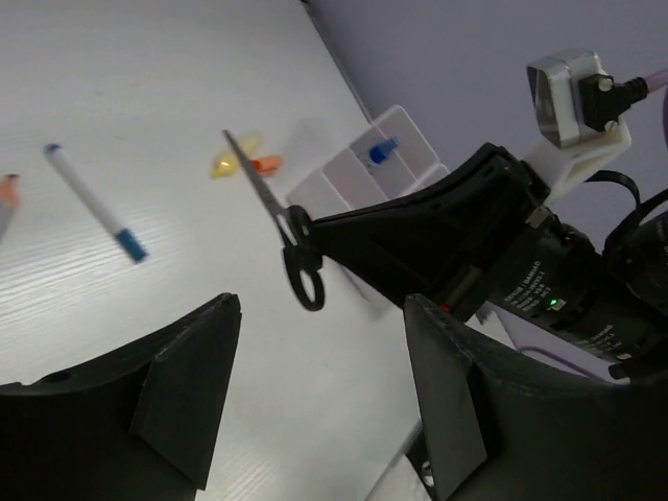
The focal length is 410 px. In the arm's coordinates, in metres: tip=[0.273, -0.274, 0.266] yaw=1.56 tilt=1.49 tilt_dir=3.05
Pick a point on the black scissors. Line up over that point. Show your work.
Black scissors: pixel (300, 258)
Where the gripper would land: (115, 413)
Gap right in the image: about 0.018 m
Gap up in the image: about 0.045 m
Image right, in the arm's axes = (cos(yaw), sin(yaw)) = (cos(1.56), sin(1.56)) = (0.011, 1.000)
Image up, in the arm's axes = (-sin(yaw), cos(yaw)) = (-1.000, 0.011)
Move = gap right * image right + gap up * image up = 0.018 * (0.011, 1.000) + 0.045 * (-1.000, 0.011) = (-0.045, 0.018) m
Target = tip + move = (0.273, -0.274) + (-0.045, 0.018) = (0.228, -0.256) m
Length of the move = sqrt((-0.045)^2 + 0.018^2) = 0.048 m
Already lined up (within 0.02 m)? 0.048 >= 0.02, so no
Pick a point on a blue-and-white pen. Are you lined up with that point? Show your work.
Blue-and-white pen: pixel (54, 153)
Where the gripper would land: (115, 413)
Gap right in the image: about -0.107 m
Gap up in the image: about 0.198 m
Image right, in the arm's axes = (cos(yaw), sin(yaw)) = (cos(1.56), sin(1.56)) = (0.011, 1.000)
Image up, in the arm's axes = (-sin(yaw), cos(yaw)) = (-1.000, 0.011)
Move = gap right * image right + gap up * image up = -0.107 * (0.011, 1.000) + 0.198 * (-1.000, 0.011) = (-0.199, -0.105) m
Target = tip + move = (0.273, -0.274) + (-0.199, -0.105) = (0.074, -0.379) m
Length of the move = sqrt((-0.199)^2 + (-0.105)^2) = 0.225 m
Lined up (within 0.02 m)? 0.225 >= 0.02, so no
